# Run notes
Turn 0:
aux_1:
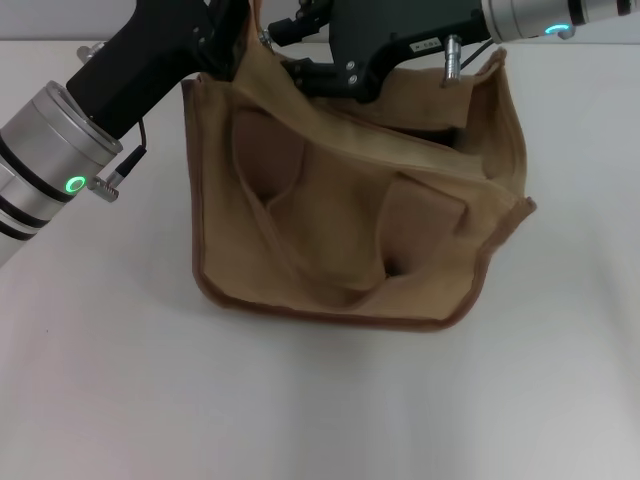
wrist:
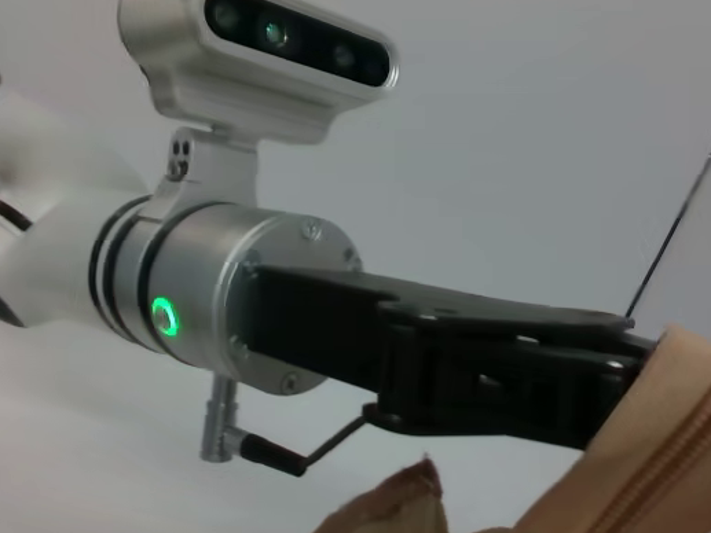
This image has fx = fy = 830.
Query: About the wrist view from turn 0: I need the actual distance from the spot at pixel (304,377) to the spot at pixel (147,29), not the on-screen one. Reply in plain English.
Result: ~119 mm
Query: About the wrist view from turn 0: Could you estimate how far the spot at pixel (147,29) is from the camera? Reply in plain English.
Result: The depth is 265 mm.
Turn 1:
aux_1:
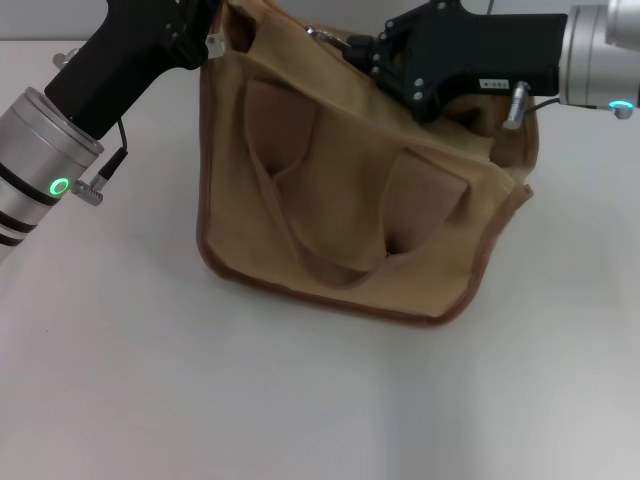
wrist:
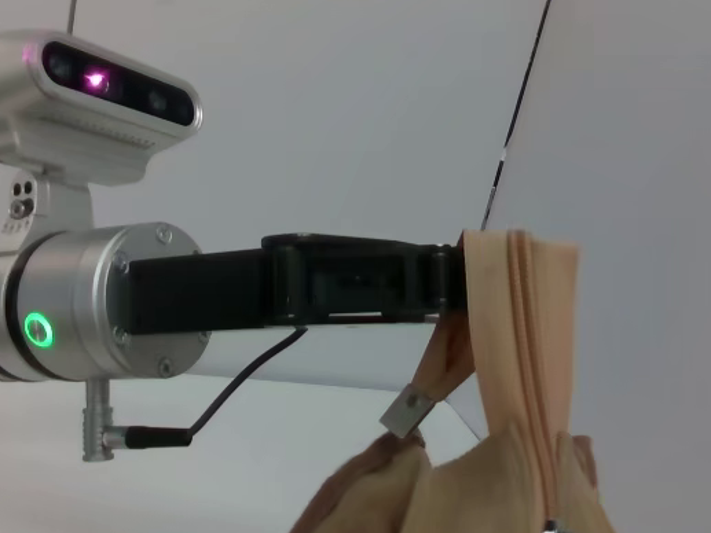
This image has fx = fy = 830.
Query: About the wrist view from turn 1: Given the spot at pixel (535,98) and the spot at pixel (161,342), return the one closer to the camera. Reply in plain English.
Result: The spot at pixel (161,342), I think.
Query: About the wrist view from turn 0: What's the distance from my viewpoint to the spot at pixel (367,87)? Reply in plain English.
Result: Looks like 308 mm.
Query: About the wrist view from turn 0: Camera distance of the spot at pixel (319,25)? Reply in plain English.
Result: That's 286 mm.
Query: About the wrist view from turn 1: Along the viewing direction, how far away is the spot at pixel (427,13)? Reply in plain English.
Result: Approximately 754 mm.
